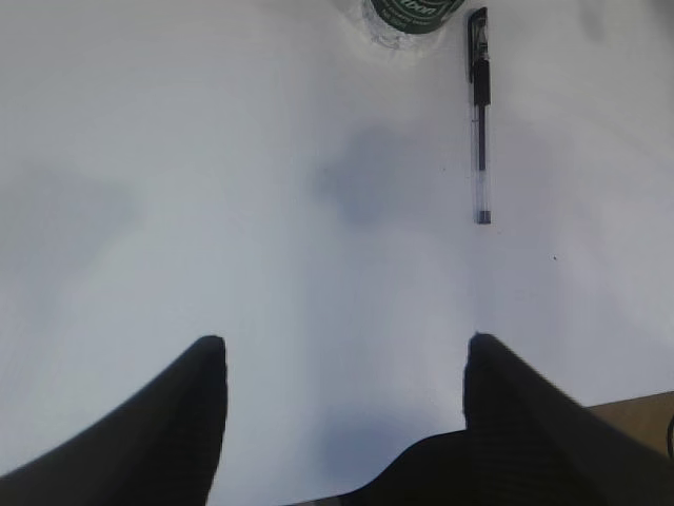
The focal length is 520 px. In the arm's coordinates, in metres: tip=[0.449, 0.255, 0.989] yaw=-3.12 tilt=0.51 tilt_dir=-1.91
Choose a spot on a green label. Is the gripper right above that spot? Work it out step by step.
Green label: at (413, 16)
Spot straight below the gripper: (276, 319)
Offset right in the image ≈ 0.074 m
Offset up in the image ≈ 0.181 m
Image right, in the arm's axes = (cos(yaw), sin(yaw)) = (cos(-3.12), sin(-3.12)) = (-1.000, -0.022)
Image up, in the arm's axes = (-sin(yaw), cos(yaw)) = (0.022, -1.000)
Move = offset right * image right + offset up * image up = 0.074 * (-1.000, -0.022) + 0.181 * (0.022, -1.000) = (-0.070, -0.183) m
New position = tip + move = (0.449, 0.255) + (-0.070, -0.183) = (0.379, 0.072) m
Distance to move = sqrt((-0.070)^2 + (-0.183)^2) = 0.196 m
Lined up (within 0.02 m)? 0.196 >= 0.02, so no
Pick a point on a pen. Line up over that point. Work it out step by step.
Pen: at (478, 50)
Spot straight below the gripper: (276, 319)
Offset right in the image ≈ 0.137 m
Offset up in the image ≈ 0.187 m
Image right, in the arm's axes = (cos(yaw), sin(yaw)) = (cos(-3.12), sin(-3.12)) = (-1.000, -0.022)
Image up, in the arm's axes = (-sin(yaw), cos(yaw)) = (0.022, -1.000)
Move = offset right * image right + offset up * image up = 0.137 * (-1.000, -0.022) + 0.187 * (0.022, -1.000) = (-0.133, -0.190) m
New position = tip + move = (0.449, 0.255) + (-0.133, -0.190) = (0.316, 0.065) m
Distance to move = sqrt((-0.133)^2 + (-0.190)^2) = 0.232 m
Lined up before the move (within 0.02 m)? 0.232 >= 0.02, so no
